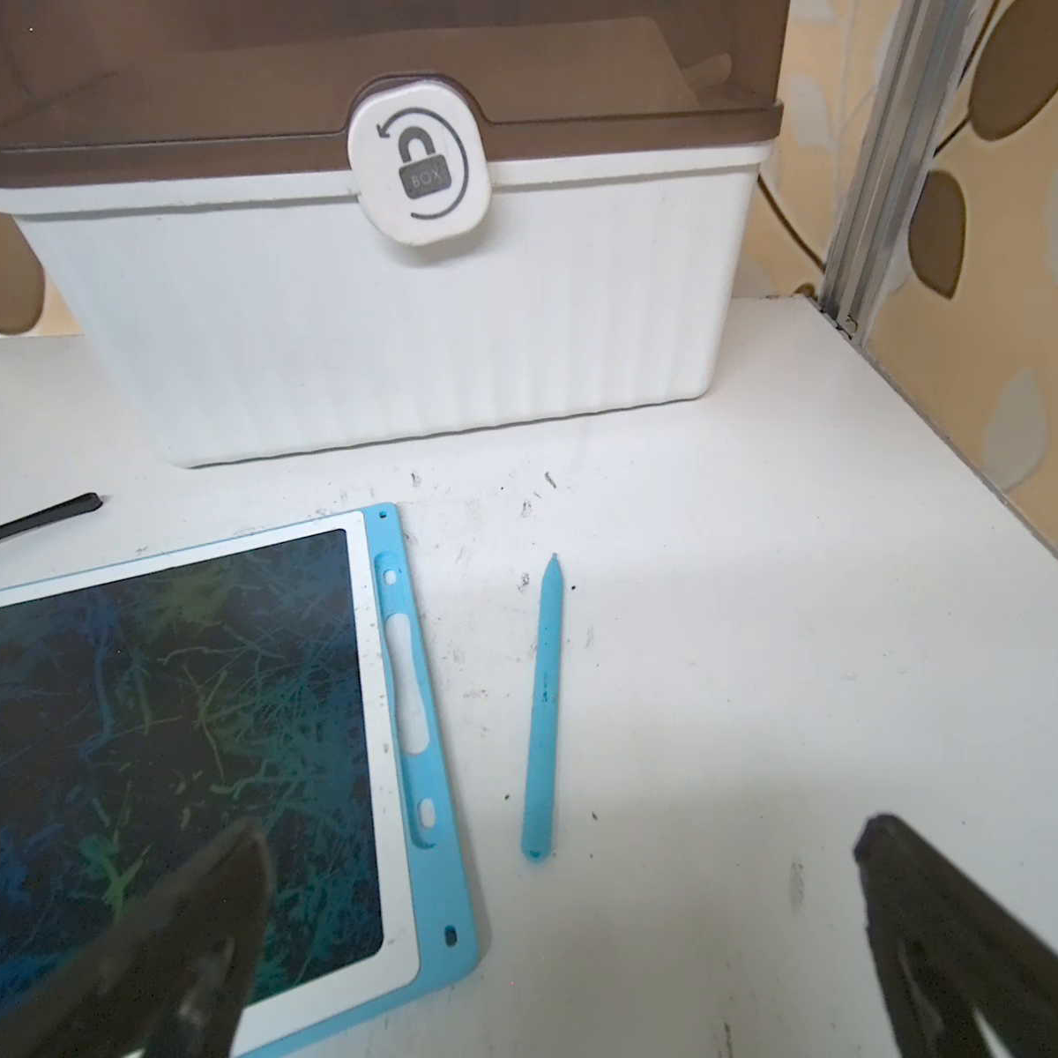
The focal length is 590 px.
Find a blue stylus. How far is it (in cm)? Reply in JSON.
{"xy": [540, 755], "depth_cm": 19.8}
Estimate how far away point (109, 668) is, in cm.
22.3
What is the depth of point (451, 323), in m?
0.283
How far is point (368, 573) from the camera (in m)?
0.258
